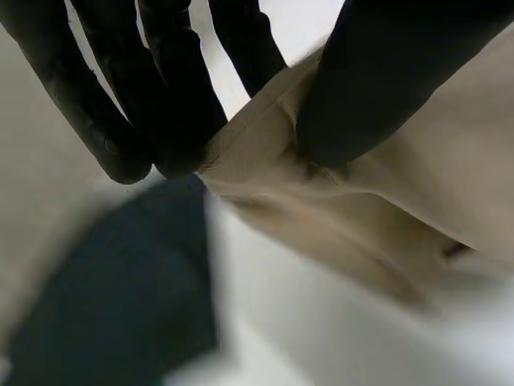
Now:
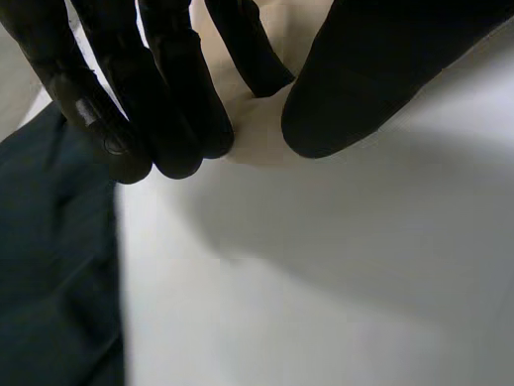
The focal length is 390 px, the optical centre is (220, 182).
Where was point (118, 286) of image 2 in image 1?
[221, 265]
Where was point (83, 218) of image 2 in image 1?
[200, 229]
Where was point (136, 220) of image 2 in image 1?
[231, 233]
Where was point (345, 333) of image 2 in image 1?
[326, 285]
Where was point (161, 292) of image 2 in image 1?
[245, 268]
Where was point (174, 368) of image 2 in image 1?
[251, 300]
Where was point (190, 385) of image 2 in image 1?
[259, 306]
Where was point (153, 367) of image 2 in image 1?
[240, 300]
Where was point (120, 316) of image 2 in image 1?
[222, 278]
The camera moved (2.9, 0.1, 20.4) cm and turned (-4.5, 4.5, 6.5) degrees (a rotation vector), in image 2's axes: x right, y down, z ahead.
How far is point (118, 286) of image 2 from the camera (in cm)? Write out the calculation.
In image 1: (221, 265)
Lens distortion: small
Corrected for the turn = (221, 265) rotated by (4.5, -4.5, -6.5) degrees = (198, 235)
Disparity in x = 198 - 118 = 80 px
Pixels from centre = 198 - 220 = -22 px
Depth = (focal length * move right - pixels from centre * move ahead) / disparity = (390 * 2.9 - (-22) * 20.4) / 80 = (1131 - (-448.8)) / 80 = 1579.8 / 80 = 19.7 cm
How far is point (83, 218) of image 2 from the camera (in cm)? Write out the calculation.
In image 1: (200, 229)
Lens distortion: small
Corrected for the turn = (200, 229) rotated by (4.5, -4.5, -6.5) degrees = (173, 202)
Disparity in x = 173 - 83 = 90 px
Pixels from centre = 173 - 220 = -47 px
Depth = (focal length * move right - pixels from centre * move ahead) / disparity = (390 * 2.9 - (-47) * 20.4) / 90 = (1131 - (-958.8)) / 90 = 2089.8 / 90 = 23.2 cm
